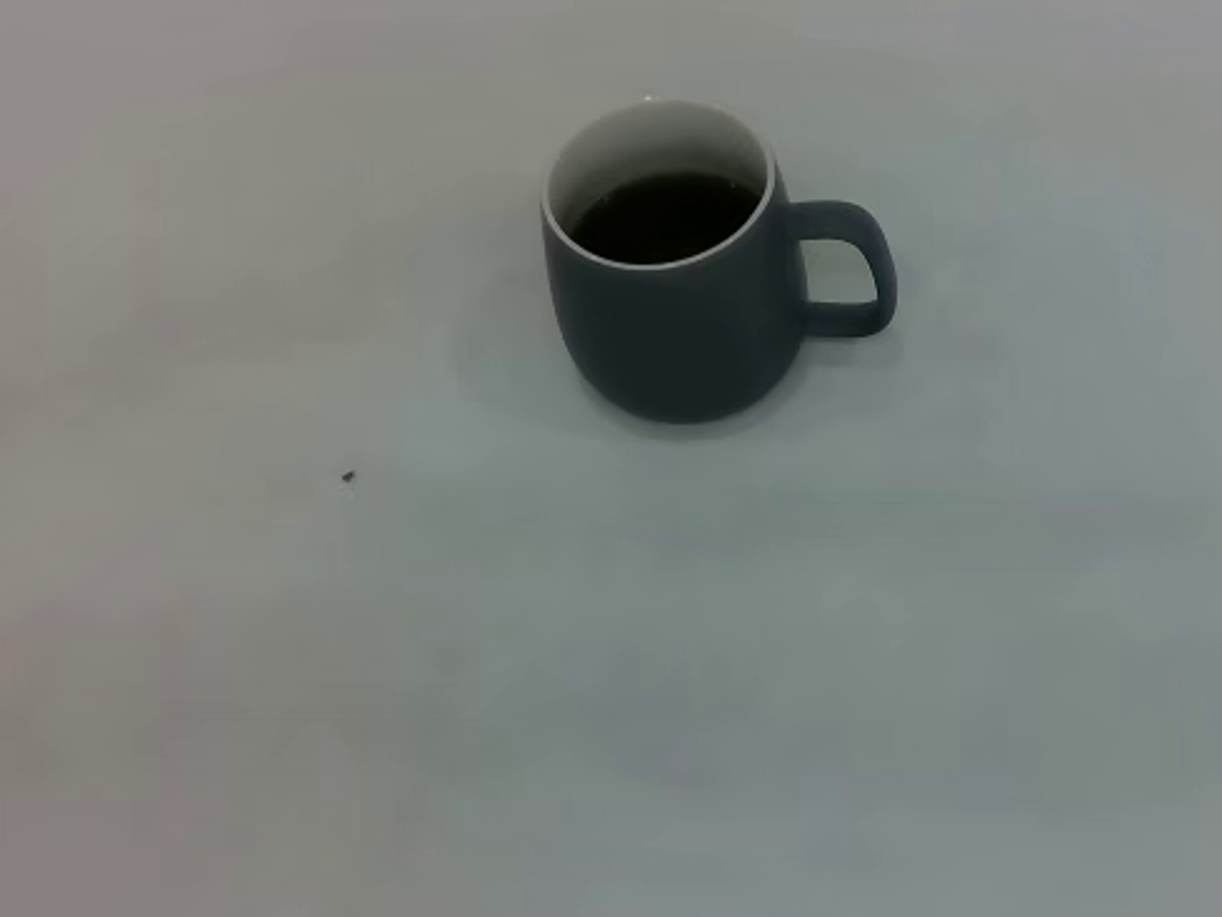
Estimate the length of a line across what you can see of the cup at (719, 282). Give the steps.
True span ≈ 11.3 cm
Opposite edges: (621, 112), (776, 380)
Span in the image = √((776 − 621)² + (380 − 112)²) = 310 px
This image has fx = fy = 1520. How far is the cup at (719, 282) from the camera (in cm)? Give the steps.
Depth = focal length × true span ÷ span in the image = 1520 × 11.3 ÷ 310 = 55.4 cm
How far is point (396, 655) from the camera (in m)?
0.53
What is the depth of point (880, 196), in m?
0.63
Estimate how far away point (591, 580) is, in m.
0.54
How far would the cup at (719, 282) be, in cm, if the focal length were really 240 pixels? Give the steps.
Depth = focal length × true span ÷ span in the image = 240 × 11.3 ÷ 310 = 8.7 cm
